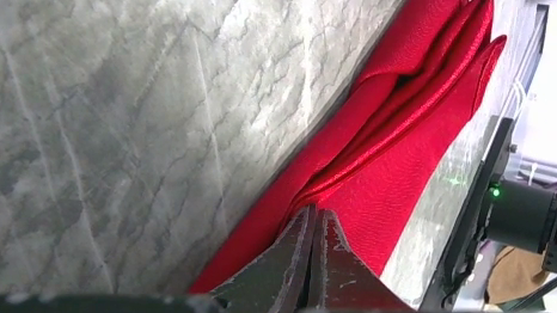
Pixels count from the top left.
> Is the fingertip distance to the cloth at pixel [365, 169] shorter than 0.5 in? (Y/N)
N
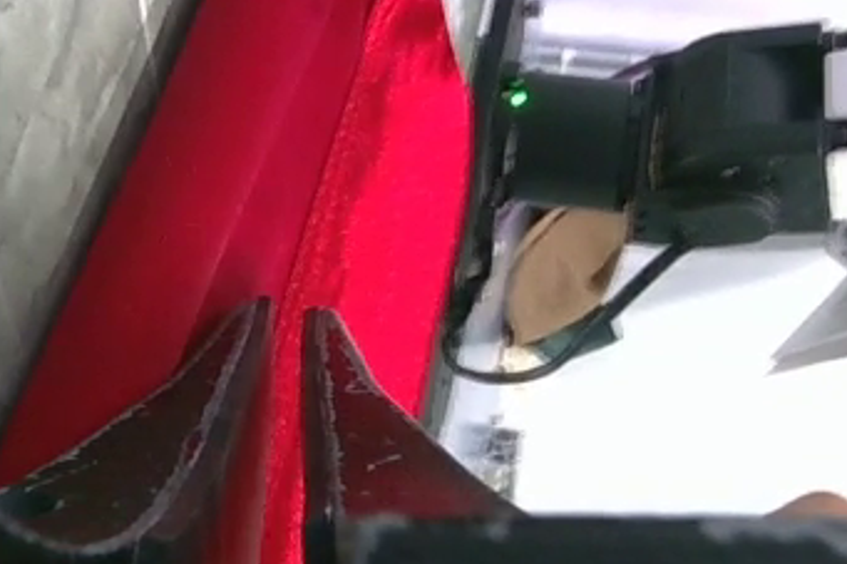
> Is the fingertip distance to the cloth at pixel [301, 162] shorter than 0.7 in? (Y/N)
N
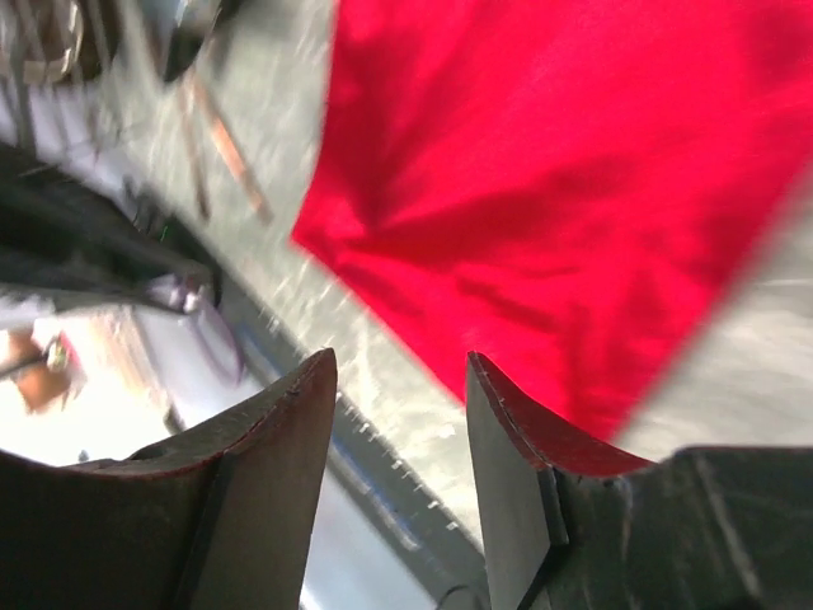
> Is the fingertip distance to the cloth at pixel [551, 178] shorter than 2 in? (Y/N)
N
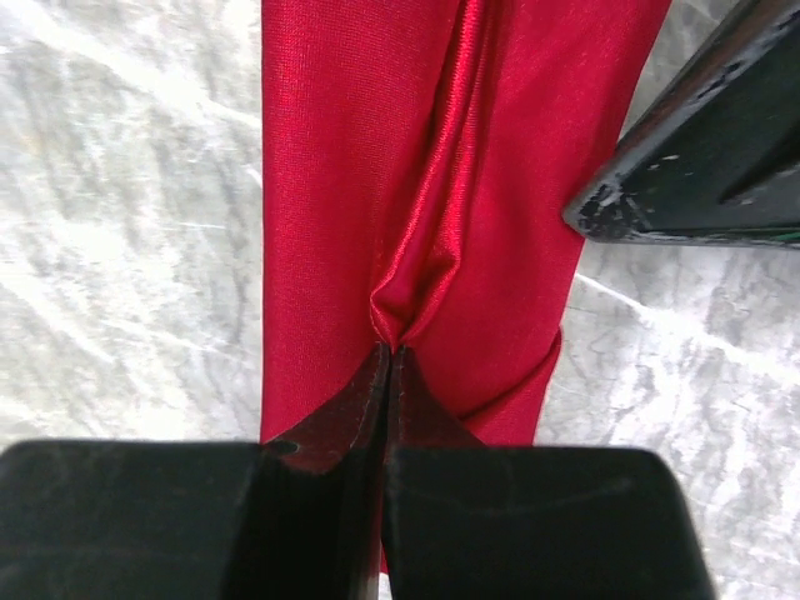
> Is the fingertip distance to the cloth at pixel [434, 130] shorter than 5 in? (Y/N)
Y
